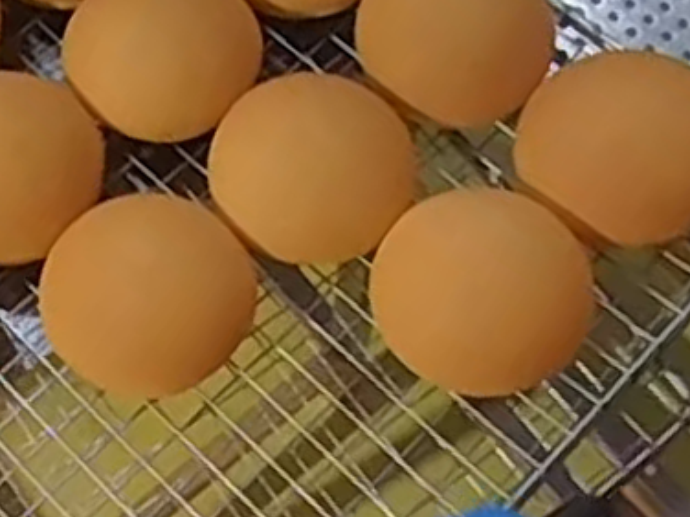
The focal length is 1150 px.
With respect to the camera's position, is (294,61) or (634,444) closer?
(634,444)

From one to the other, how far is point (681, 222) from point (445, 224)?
10.8 cm

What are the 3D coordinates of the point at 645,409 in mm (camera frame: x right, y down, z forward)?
(136, 69, 534)

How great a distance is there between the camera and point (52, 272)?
1.672 feet

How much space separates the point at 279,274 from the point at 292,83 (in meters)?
0.093

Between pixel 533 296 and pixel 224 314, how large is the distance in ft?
0.462

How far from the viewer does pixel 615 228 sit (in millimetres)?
543

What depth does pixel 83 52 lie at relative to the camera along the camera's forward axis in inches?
22.34

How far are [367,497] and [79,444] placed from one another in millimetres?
135

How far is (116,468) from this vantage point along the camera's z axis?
521 millimetres

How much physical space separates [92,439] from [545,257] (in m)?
0.226

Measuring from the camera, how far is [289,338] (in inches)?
21.49

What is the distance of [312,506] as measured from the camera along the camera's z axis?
1.697 ft

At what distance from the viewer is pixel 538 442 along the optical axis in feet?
1.737

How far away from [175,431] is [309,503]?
0.070 meters

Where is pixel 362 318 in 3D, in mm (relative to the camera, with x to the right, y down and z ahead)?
(8, 29, 551)

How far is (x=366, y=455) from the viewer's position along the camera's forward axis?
0.526m

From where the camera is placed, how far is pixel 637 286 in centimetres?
55.6

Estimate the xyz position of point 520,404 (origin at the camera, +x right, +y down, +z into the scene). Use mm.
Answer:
(80, 68, 536)
